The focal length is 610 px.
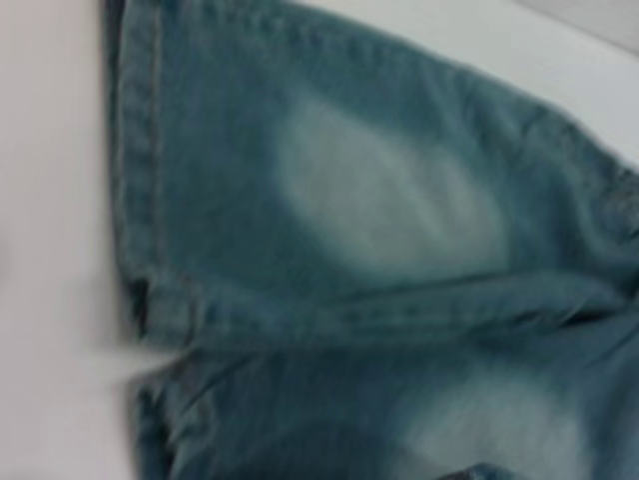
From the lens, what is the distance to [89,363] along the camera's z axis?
20.1 centimetres

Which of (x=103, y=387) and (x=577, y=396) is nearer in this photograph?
(x=103, y=387)

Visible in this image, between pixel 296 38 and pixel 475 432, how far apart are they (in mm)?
234

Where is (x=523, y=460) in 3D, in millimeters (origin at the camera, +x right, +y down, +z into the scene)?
(105, 109, 307)

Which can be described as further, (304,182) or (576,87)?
(576,87)

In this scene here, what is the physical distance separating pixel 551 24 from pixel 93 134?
1.734ft

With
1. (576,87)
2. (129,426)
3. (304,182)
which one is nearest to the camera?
(129,426)

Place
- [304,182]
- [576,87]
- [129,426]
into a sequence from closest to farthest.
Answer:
[129,426]
[304,182]
[576,87]

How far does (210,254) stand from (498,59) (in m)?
0.384

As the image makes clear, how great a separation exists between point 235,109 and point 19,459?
180 millimetres

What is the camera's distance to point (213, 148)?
10.85 inches

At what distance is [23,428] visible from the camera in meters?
0.182

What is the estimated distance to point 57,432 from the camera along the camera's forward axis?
18.7cm

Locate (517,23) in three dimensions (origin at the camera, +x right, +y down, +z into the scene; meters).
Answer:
(0.198, -0.212, 0.594)

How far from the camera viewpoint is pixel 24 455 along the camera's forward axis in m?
0.178

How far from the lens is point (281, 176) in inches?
11.56

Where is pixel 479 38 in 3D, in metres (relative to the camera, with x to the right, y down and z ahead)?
(0.143, -0.175, 0.524)

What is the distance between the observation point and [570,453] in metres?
0.331

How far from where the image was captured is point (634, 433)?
36.5 cm

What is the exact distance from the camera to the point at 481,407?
30.3cm

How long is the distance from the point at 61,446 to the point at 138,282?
0.206 feet

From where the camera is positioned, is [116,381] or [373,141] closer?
[116,381]

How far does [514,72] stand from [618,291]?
0.710 ft
